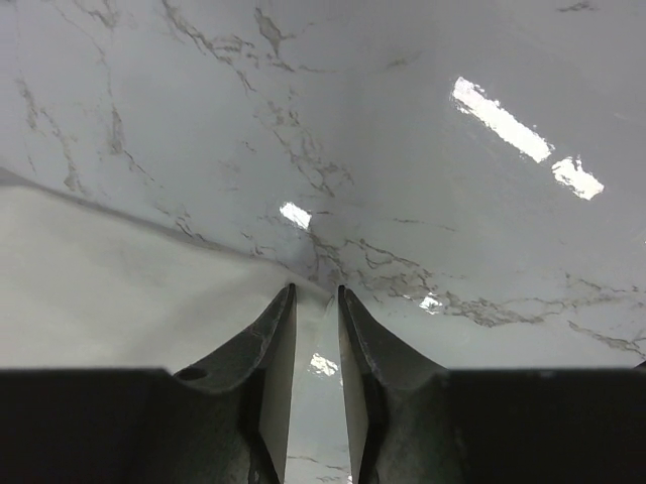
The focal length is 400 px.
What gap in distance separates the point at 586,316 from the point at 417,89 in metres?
0.100

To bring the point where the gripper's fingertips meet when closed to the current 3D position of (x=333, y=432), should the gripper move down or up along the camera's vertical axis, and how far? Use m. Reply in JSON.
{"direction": "down", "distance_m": 0.069}

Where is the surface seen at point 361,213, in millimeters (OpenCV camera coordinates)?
(14, -10, 136)

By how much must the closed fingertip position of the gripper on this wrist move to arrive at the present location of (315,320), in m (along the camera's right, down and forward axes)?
(0.000, 0.010, 0.010)

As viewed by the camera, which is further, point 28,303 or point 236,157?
point 28,303

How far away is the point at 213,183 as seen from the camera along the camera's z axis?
5.54 inches

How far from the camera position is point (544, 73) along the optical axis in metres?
0.109

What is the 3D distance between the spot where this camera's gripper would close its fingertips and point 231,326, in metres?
0.044

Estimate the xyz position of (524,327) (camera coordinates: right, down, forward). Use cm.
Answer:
(7.5, 3.1, 14.5)

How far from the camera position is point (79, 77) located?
5.20 inches

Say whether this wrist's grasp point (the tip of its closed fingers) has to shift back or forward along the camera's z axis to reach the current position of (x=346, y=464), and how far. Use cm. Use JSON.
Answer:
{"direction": "forward", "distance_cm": 4.5}

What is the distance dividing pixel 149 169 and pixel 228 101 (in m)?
0.041

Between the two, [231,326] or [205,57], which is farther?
[231,326]

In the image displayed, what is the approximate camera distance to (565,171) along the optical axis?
0.119 m

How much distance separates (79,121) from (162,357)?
10.7 centimetres

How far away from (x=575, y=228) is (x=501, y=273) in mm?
27

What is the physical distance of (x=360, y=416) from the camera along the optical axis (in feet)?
0.302

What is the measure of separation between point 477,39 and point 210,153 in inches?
3.55

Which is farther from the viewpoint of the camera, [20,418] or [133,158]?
[133,158]

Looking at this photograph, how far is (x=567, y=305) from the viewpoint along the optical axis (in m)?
0.138

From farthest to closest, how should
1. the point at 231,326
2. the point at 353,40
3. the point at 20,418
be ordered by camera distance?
1. the point at 231,326
2. the point at 353,40
3. the point at 20,418

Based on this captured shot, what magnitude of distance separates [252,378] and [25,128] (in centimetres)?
13.8

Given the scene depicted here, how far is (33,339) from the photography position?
19.3cm

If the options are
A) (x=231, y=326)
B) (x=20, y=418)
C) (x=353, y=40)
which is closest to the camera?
(x=20, y=418)

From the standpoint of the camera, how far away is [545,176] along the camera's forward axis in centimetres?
12.1

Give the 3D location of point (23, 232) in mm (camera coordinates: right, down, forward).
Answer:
(-126, -4, 165)

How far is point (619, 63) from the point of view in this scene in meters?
0.105
